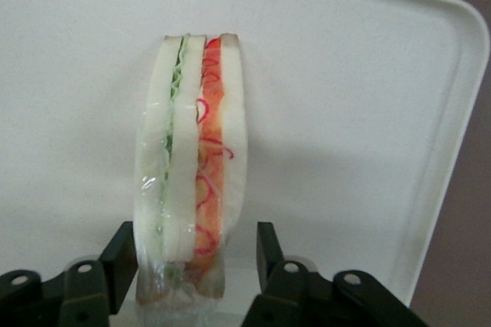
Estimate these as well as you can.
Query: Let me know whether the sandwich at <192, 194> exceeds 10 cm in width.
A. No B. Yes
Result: A
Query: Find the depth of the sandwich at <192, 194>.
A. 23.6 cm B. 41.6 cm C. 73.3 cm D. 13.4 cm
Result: D
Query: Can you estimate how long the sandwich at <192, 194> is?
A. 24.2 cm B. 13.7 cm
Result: B
